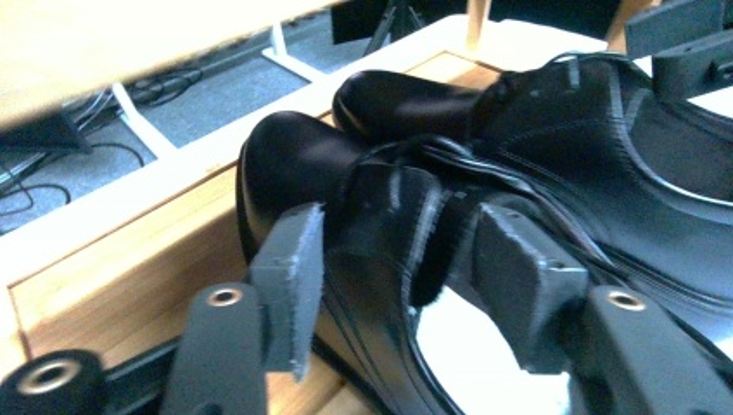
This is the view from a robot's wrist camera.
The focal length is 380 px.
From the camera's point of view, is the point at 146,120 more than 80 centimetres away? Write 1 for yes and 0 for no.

1

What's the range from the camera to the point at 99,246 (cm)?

I'd say 25 centimetres.

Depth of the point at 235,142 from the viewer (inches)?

The point at 235,142 sits about 13 inches away.

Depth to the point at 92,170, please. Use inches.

Close to 59 inches.

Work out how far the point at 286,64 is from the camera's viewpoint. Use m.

The depth is 1.92 metres.

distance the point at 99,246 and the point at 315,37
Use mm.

Roughly 2110 millimetres in a straight line.

